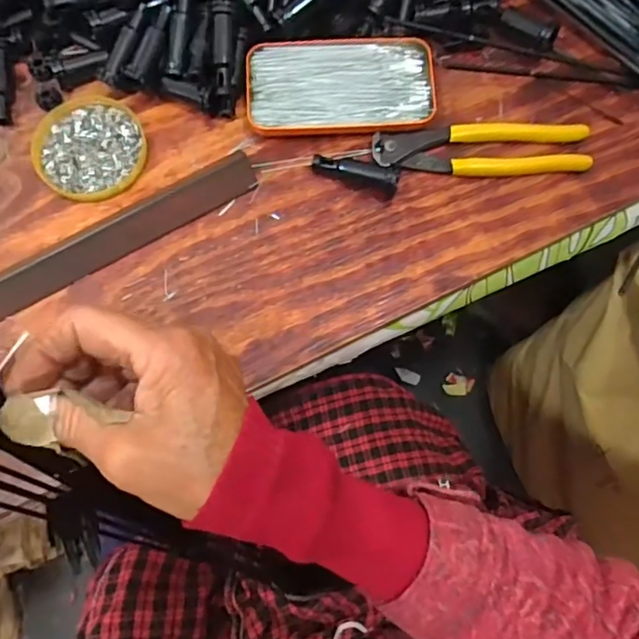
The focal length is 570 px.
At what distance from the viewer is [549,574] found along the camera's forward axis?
0.913 ft

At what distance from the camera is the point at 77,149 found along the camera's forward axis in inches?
17.75

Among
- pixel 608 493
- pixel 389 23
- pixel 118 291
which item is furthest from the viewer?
pixel 608 493

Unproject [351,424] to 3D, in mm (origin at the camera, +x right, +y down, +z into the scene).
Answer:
(29, 96, 522)

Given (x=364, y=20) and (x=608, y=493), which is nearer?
(x=364, y=20)

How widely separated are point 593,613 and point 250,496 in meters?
0.179

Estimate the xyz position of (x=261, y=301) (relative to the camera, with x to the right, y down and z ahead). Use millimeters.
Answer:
(-42, -13, 422)

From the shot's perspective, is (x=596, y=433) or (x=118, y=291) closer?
(x=118, y=291)

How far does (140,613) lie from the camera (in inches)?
16.66

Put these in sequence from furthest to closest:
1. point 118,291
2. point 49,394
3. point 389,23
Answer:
point 389,23 → point 118,291 → point 49,394

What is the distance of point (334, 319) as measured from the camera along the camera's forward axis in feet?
1.370

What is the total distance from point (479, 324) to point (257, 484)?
3.207 feet

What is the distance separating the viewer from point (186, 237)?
433mm

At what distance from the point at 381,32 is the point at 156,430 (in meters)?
0.376

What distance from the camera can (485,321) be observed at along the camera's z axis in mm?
1145

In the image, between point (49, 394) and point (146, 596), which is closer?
point (49, 394)

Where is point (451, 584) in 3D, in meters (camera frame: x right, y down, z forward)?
(0.062, 0.124, 0.267)

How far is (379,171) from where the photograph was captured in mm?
426

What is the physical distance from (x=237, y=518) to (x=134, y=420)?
0.197ft

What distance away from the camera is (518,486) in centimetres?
110.2

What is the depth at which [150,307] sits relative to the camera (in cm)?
42.0

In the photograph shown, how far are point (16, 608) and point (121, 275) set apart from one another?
0.929 m

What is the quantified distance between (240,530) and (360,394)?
29.9 centimetres
